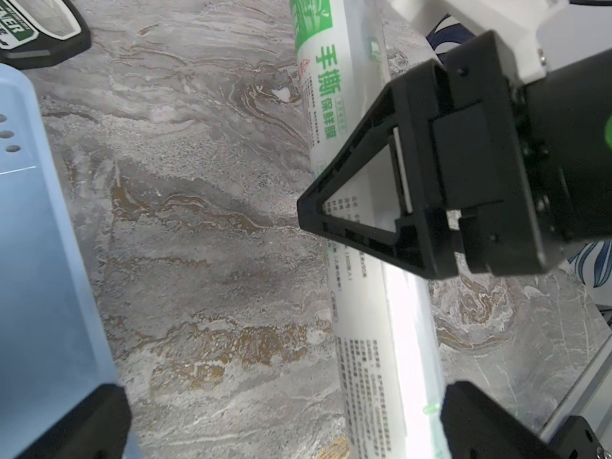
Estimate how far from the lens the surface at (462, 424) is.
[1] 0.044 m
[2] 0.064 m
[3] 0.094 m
3

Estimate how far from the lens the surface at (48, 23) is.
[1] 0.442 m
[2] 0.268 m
2

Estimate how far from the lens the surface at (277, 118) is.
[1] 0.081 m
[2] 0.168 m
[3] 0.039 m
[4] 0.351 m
4

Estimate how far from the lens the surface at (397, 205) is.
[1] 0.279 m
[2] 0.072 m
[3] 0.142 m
3

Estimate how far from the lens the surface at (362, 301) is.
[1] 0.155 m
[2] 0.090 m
1

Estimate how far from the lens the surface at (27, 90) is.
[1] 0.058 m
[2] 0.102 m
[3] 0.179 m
3

